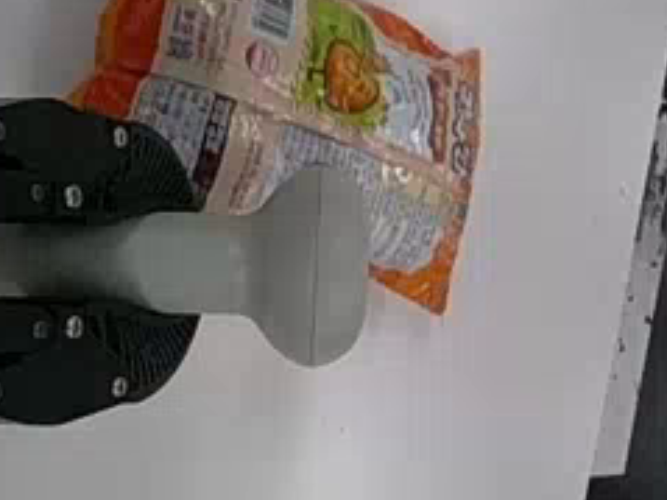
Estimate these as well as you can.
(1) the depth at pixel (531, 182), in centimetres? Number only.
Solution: 46.0
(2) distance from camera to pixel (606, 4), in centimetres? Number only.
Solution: 49.0
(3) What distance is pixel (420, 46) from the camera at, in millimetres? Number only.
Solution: 354
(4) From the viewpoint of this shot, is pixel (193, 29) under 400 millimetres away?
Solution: Yes.
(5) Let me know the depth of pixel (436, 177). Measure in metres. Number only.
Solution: 0.333
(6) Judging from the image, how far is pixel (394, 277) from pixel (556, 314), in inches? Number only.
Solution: 8.1
